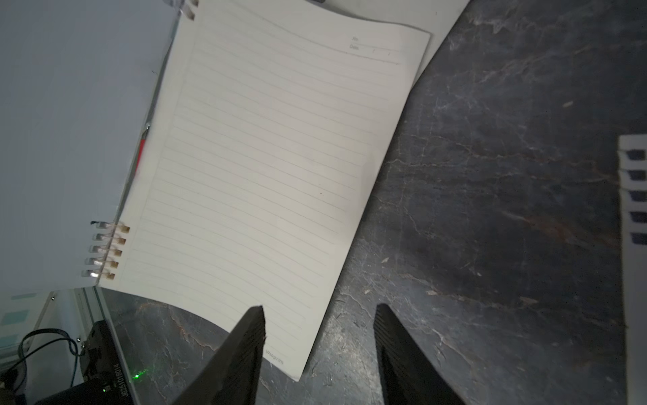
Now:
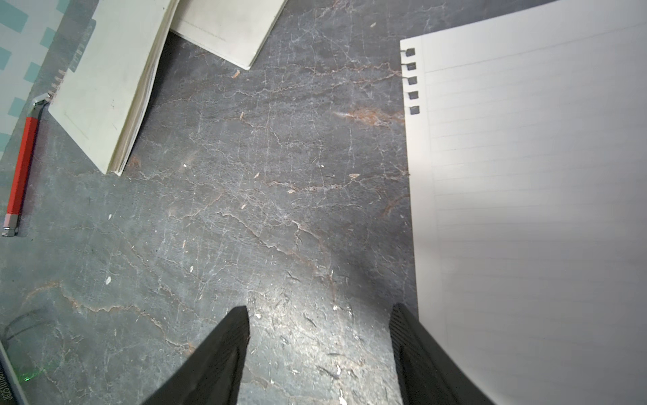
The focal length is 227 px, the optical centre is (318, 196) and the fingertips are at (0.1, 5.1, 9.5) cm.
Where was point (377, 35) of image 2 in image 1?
[575, 119]
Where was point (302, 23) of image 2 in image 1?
[454, 86]
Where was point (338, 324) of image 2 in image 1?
out of view
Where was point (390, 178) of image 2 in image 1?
[591, 321]
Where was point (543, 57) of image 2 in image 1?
out of view
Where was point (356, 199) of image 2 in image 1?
[531, 333]
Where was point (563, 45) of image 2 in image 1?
out of view
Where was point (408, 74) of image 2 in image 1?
[632, 186]
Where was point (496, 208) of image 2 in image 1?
out of view
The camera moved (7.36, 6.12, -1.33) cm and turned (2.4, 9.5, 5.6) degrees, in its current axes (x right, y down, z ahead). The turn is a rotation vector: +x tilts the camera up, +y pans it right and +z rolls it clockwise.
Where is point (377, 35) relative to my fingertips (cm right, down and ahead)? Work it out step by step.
Same point in image 1: (575, 119)
Lens distortion: small
Without the rotation = (575, 119) rotated by (-2.4, -9.5, -5.6) degrees = (493, 121)
Shift in x = 493 − 377 = 116 px
Pixels from centre = 493 − 318 = 175 px
Depth = (focal length × move right − pixels from centre × move ahead) ÷ shift = (227 × 7.36 − 175 × (-1.33)) ÷ 116 = (1670.72 − (-232.75)) ÷ 116 = 1903.47 ÷ 116 = 16.4 cm
Right of the camera ≈ 4.3 cm
Down from the camera ≈ -10.9 cm
Offset = (right, down, depth) − fingertips = (4.3, -10.9, 16.4) − (0.1, 5.1, 9.5) = (4.2, -16.0, 6.9) cm
Between the fingers? no
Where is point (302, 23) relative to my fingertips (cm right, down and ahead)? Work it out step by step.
Same point in image 1: (454, 86)
Lens distortion: small
Without the rotation = (454, 86) rotated by (-2.4, -9.5, -5.6) degrees = (396, 95)
Shift in x = 396 − 302 = 94 px
Pixels from centre = 396 − 318 = 78 px
Depth = (focal length × move right − pixels from centre × move ahead) ÷ shift = (227 × 7.36 − 78 × (-1.33)) ÷ 94 = (1670.72 − (-103.74)) ÷ 94 = 1774.46 ÷ 94 = 18.9 cm
Right of the camera ≈ -1.3 cm
Down from the camera ≈ -13.5 cm
Offset = (right, down, depth) − fingertips = (-1.3, -13.5, 18.9) − (0.1, 5.1, 9.5) = (-1.4, -18.6, 9.4) cm
Between the fingers? no
